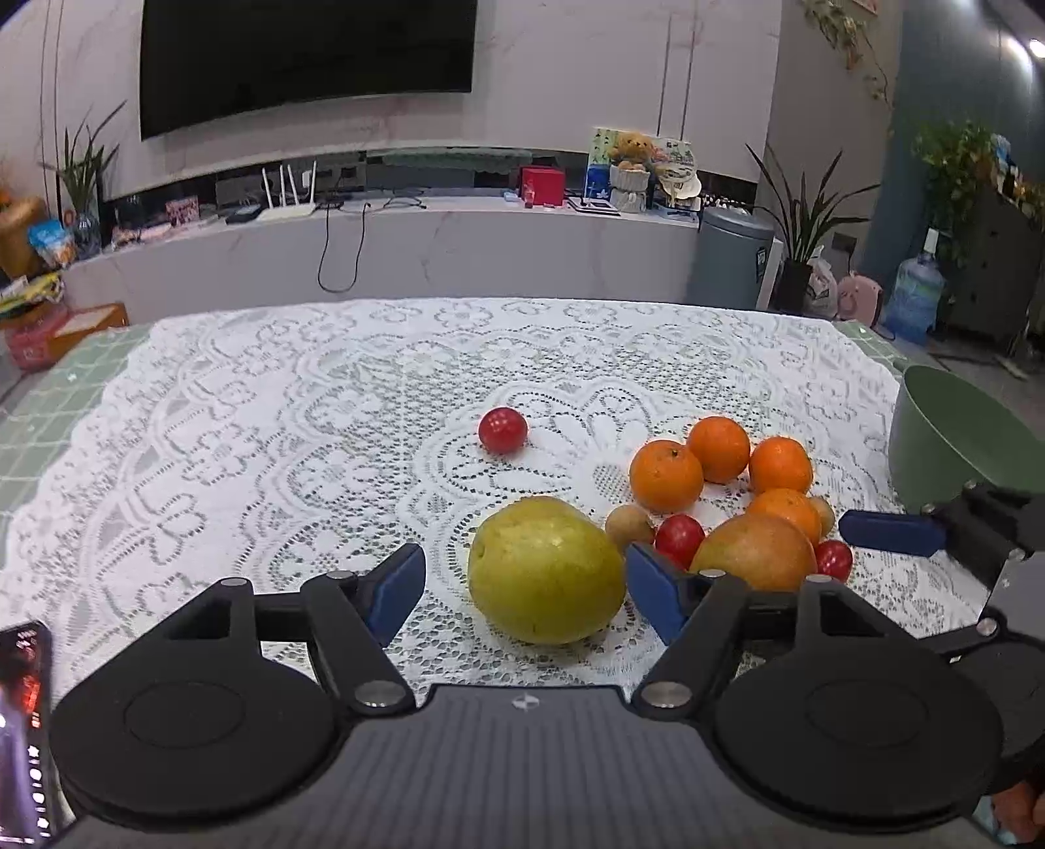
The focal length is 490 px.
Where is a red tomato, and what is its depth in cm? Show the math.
Position in the image: (502, 428)
Endpoints: (478, 430), (527, 430)
Span in pixels = 527 - 478 = 49 px
Real span ≈ 3.2 cm
Distance = focal length * real span / span in pixels = 490 * 3.2 / 49 = 32.0 cm
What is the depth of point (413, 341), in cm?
44.6
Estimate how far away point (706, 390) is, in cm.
41.2
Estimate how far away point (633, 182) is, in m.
1.534
